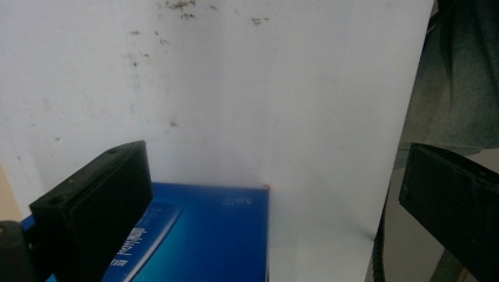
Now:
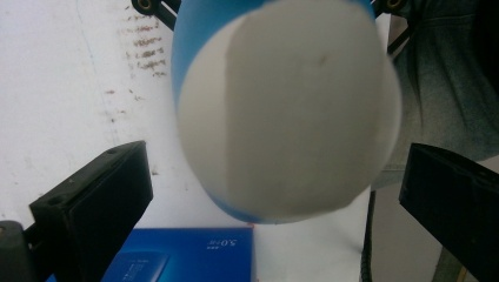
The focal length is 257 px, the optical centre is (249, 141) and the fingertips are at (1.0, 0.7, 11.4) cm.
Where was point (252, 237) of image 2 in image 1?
[267, 200]
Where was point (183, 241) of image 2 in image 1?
[197, 196]
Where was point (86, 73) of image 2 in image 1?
[112, 10]
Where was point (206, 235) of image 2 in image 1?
[221, 193]
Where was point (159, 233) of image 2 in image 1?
[173, 187]
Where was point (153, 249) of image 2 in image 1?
[168, 200]
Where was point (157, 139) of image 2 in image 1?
[179, 88]
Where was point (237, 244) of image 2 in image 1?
[252, 205]
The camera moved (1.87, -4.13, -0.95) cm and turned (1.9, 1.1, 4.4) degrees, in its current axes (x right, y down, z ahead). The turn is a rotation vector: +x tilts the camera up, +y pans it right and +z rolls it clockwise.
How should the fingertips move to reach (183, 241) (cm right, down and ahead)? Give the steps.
Same point in image 1: (197, 196)
Lens distortion: small
With the camera's turn undone = (197, 196) rotated by (-1.9, -1.1, -4.4) degrees = (196, 209)
Shift in y = 209 - 241 = -32 px
Pixels from centre = 209 - 141 = 68 px
Depth = (focal length * move down - pixels from centre * move ahead) / shift = (257 * (-4.13) - 68 * (-0.95)) / (-32) = (-1061.41 - (-64.6)) / (-32) = -996.81 / (-32) = 31.2 cm
Right of the camera ~ -8.2 cm
Down from the camera ~ 12.3 cm
Offset = (right, down, depth) - fingertips = (-8.2, 12.3, 31.2) - (1.0, 0.7, 11.4) = (-9.2, 11.6, 19.8) cm
Between the fingers? no
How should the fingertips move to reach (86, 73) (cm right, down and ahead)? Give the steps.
Same point in image 1: (112, 10)
Lens distortion: small
With the camera's turn undone = (112, 10) rotated by (-1.9, -1.1, -4.4) degrees = (98, 30)
Shift in y = 30 - 73 = -43 px
Pixels from centre = 30 - 141 = -111 px
Depth = (focal length * move down - pixels from centre * move ahead) / shift = (257 * (-4.13) - (-111) * (-0.95)) / (-43) = (-1061.41 - 105.45) / (-43) = -1166.86 / (-43) = 27.1 cm
Right of the camera ~ -17.5 cm
Down from the camera ~ -7.2 cm
Offset = (right, down, depth) - fingertips = (-17.5, -7.2, 27.1) - (1.0, 0.7, 11.4) = (-18.5, -7.9, 15.7) cm
Between the fingers? no
